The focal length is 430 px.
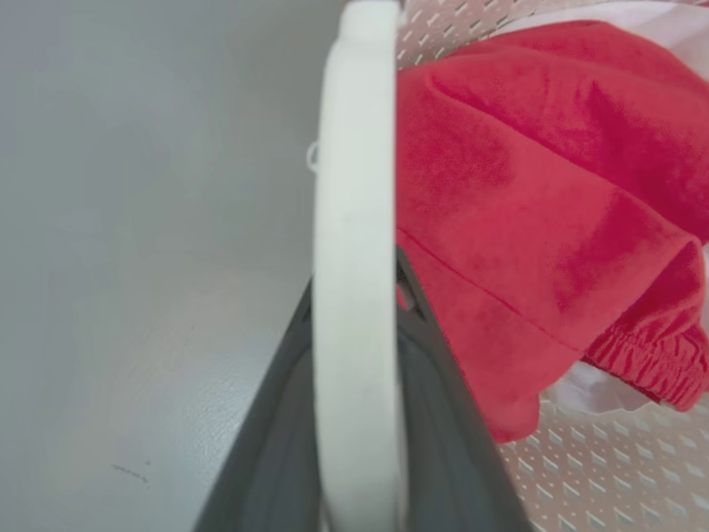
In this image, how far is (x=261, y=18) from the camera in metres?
0.201

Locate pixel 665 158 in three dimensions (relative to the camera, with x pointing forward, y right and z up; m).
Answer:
(0.133, 0.100, 0.034)

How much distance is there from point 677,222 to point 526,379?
8.0 centimetres

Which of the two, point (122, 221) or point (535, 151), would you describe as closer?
point (535, 151)

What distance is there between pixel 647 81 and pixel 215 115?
181mm

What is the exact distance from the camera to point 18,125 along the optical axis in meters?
0.203

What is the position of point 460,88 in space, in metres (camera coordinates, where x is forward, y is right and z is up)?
(0.125, 0.033, 0.054)

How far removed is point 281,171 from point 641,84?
15.7 cm

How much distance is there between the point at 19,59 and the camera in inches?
7.75

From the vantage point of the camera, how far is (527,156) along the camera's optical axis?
0.125 metres

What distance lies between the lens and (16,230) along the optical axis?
21.0 cm

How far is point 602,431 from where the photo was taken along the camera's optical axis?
20.6 cm

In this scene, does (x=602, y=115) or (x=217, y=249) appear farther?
(x=217, y=249)

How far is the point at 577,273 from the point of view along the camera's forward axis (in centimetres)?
12.8

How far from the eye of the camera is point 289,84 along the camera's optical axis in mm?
209

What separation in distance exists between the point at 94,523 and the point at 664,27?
1.219 feet
